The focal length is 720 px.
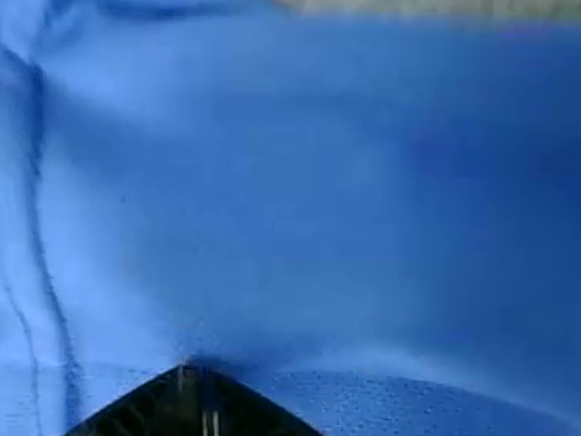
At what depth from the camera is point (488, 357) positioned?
134 mm

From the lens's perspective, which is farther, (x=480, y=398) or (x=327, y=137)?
(x=480, y=398)

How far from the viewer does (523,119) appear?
115 millimetres

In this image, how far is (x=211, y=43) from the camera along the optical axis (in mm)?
106

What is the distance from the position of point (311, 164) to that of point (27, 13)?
48 millimetres

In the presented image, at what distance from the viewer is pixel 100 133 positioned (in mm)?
111

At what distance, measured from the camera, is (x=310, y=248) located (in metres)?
0.123

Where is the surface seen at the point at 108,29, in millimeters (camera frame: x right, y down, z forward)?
(-26, -27, 104)

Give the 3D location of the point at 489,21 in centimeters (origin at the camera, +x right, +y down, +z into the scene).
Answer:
(2.8, -2.8, 11.0)

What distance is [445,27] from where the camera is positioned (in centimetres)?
10.9

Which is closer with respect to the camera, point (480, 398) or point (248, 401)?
point (248, 401)

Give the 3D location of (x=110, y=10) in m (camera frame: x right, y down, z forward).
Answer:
(-0.026, -0.029, 0.103)

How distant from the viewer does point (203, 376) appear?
12.7 centimetres

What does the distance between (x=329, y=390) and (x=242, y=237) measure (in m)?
0.036

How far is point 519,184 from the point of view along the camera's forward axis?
120mm

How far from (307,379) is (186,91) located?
2.31 inches

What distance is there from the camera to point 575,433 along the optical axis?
0.141m

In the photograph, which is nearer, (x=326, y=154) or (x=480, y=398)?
(x=326, y=154)

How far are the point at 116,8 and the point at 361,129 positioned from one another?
40 mm

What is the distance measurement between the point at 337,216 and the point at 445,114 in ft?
0.075

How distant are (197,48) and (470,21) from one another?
0.040 meters
